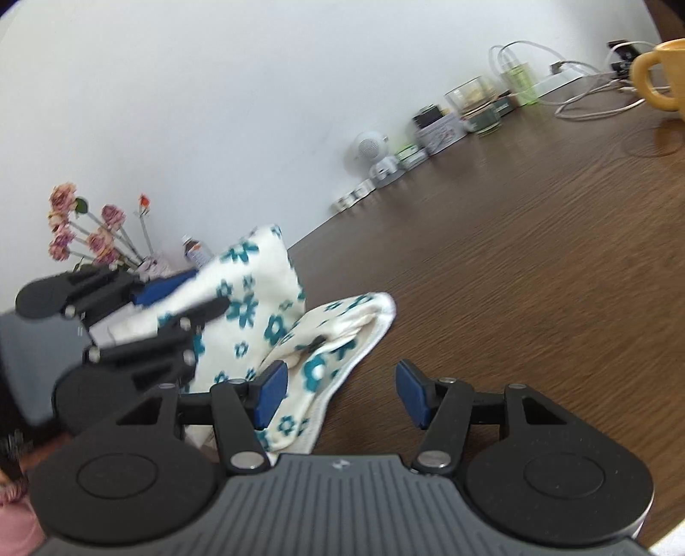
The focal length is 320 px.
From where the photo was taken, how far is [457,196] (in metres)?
0.358

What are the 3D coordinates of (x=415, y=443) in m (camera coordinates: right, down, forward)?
(0.034, 0.072, 0.133)

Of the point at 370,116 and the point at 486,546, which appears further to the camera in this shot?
the point at 370,116

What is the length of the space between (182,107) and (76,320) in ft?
2.650

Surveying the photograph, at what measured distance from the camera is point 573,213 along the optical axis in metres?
0.180

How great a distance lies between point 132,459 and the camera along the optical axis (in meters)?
0.046

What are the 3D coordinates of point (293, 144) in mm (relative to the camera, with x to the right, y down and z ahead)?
(-124, -363, 731)

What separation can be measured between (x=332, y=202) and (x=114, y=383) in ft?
2.390

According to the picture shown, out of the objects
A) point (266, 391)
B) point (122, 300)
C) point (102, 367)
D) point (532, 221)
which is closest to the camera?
point (266, 391)

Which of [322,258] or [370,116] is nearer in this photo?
[322,258]

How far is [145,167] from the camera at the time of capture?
2.474ft

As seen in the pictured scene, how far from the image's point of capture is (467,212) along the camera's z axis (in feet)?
0.983

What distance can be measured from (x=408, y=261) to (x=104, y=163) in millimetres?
1006

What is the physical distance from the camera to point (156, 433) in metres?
0.056

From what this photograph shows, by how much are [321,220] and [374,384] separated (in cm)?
67.3

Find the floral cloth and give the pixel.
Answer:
(274, 317)

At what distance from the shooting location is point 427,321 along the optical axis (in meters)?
0.206

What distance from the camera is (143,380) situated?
0.132 m
